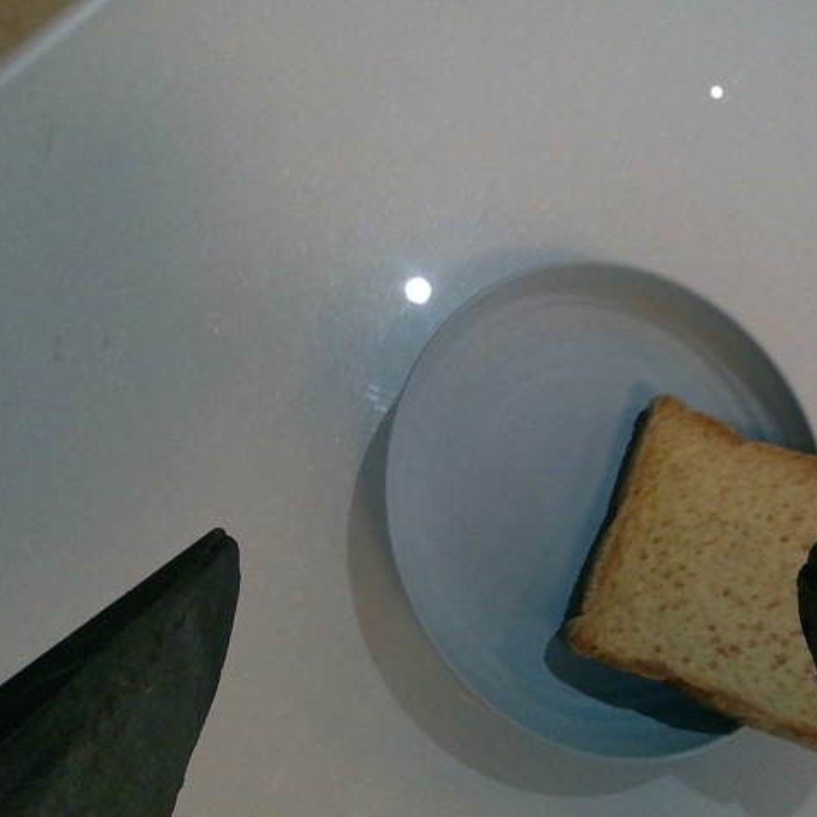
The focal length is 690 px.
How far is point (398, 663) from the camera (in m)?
0.26
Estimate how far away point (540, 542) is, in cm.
28.0
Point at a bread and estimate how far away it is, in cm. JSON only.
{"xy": [684, 602], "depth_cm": 26.0}
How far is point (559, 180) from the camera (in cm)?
34.5
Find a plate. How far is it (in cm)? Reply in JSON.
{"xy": [524, 396], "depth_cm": 29.6}
